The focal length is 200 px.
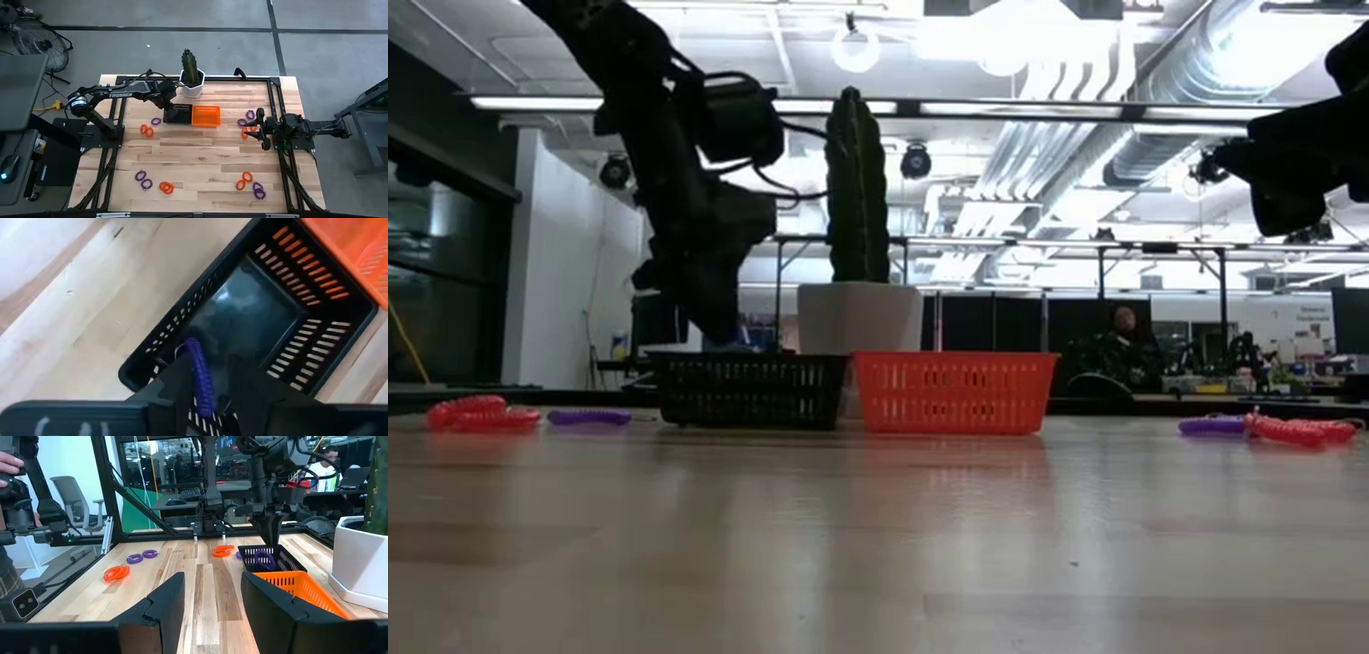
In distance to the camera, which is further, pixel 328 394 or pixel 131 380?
pixel 328 394

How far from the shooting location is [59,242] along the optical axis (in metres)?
0.151

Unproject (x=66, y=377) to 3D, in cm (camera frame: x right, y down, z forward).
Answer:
(-10.3, 3.9, 15.5)

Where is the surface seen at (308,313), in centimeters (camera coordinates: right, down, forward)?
(10.3, -1.4, 17.8)

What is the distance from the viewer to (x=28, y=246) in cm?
14.8

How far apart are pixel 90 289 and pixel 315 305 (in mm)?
189

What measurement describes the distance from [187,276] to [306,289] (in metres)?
0.100

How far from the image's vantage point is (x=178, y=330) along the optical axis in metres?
0.161

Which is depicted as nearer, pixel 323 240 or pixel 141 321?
pixel 323 240

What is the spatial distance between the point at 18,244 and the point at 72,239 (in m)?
0.038

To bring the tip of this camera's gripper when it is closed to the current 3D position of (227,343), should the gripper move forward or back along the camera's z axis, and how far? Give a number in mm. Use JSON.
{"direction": "forward", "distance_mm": 61}

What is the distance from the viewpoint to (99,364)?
0.159 meters

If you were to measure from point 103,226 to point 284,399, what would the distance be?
174mm

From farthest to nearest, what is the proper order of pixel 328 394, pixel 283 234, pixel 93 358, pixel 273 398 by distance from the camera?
pixel 328 394 → pixel 93 358 → pixel 283 234 → pixel 273 398

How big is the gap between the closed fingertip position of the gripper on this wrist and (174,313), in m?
0.036

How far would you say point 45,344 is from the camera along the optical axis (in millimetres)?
152

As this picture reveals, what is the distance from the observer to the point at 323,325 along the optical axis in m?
0.157

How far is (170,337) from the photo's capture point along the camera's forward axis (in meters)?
0.157

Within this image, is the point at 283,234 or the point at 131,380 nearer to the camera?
the point at 131,380

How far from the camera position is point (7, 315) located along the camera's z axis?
14.7 centimetres

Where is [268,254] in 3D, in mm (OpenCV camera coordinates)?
(59, -60, 157)

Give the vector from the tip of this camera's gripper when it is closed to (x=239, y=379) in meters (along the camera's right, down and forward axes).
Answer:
(0.009, 0.003, -0.022)

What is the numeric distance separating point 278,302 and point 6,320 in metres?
0.221

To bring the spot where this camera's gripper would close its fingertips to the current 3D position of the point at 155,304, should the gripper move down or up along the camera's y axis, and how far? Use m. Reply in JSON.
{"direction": "up", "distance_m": 0.040}

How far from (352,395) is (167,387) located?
8.95 inches

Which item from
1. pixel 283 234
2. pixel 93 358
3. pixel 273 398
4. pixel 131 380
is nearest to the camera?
pixel 273 398

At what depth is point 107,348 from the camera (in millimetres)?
159
